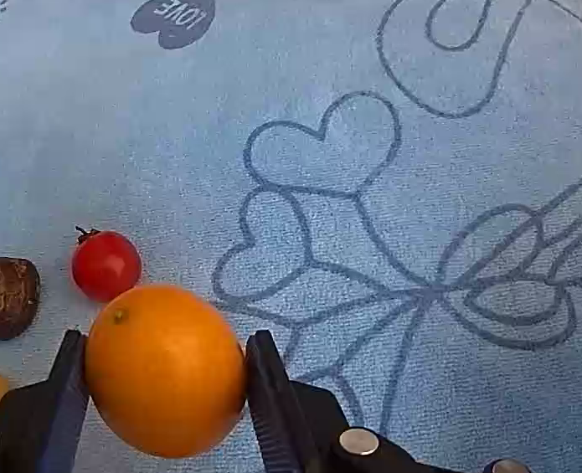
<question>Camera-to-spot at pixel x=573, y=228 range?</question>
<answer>Approx. 19.9 cm.</answer>
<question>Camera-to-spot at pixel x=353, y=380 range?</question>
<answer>Approx. 17.8 cm.</answer>
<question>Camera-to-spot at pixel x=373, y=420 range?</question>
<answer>Approx. 16.9 cm.</answer>
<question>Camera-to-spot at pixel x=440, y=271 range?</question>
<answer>Approx. 19.7 cm.</answer>
